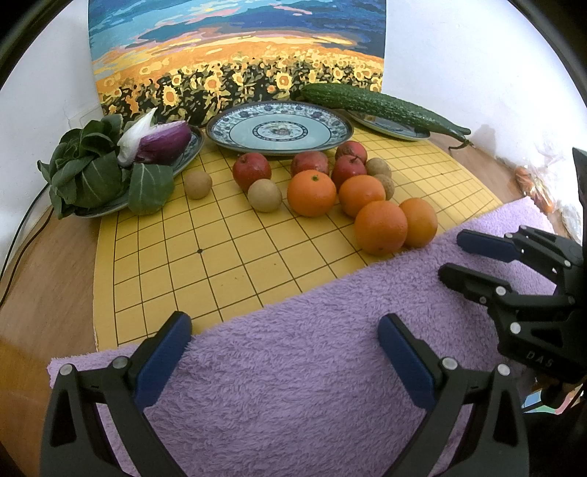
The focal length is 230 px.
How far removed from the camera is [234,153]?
0.224 metres

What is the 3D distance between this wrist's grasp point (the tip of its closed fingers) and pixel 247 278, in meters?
0.027

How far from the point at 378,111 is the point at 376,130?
0.104 feet

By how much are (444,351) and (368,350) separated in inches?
2.00

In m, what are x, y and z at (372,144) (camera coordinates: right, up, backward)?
(0.116, 0.137, -0.251)

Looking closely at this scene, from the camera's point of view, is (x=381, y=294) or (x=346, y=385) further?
(x=381, y=294)

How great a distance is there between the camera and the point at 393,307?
114mm

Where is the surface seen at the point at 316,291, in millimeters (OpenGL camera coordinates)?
(18, -23, -122)

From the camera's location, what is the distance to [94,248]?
14.7 cm

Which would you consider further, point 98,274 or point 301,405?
point 98,274

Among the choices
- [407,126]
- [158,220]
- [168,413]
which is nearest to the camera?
[168,413]

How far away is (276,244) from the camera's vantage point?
14.9 centimetres

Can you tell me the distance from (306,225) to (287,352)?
0.296 ft

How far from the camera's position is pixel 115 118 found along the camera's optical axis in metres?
0.128

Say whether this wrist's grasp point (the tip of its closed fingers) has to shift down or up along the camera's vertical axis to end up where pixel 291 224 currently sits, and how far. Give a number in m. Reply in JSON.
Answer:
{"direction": "up", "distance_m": 0.053}

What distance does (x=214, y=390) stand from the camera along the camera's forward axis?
0.287ft

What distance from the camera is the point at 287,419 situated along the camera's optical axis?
80mm

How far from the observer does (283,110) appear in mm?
291

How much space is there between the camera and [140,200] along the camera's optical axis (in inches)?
5.90

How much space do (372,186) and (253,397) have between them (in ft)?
0.486

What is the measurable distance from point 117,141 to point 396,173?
27.5 cm

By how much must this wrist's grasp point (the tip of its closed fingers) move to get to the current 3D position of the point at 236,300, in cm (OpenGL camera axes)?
(-2.7, 0.6, 0.6)

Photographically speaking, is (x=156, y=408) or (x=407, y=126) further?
(x=407, y=126)

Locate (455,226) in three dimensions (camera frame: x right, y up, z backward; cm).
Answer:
(15.4, 2.1, -15.7)

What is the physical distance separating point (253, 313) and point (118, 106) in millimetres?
328

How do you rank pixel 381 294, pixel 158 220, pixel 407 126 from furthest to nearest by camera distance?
pixel 407 126, pixel 158 220, pixel 381 294

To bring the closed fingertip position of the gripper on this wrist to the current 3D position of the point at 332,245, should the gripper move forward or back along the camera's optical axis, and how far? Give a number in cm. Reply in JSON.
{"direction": "forward", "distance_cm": 1.9}
